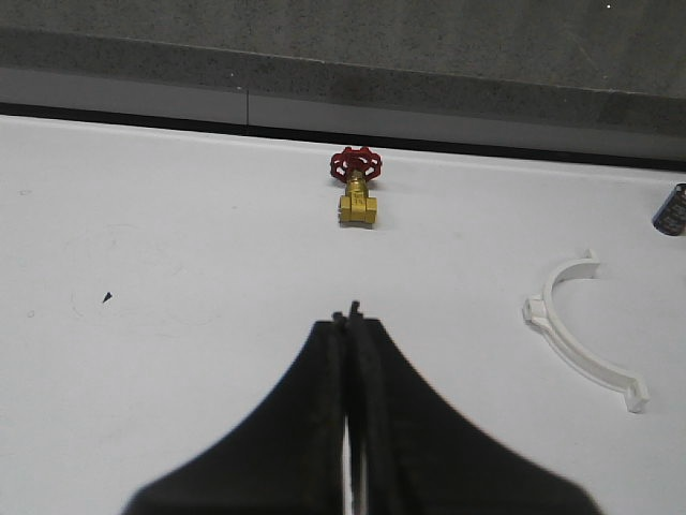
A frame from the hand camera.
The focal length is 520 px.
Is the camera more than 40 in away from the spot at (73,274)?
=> no
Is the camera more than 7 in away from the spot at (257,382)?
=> yes
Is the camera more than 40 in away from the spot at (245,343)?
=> no
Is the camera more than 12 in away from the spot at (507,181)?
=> yes
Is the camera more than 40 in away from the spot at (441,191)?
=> no
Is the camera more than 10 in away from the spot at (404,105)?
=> yes
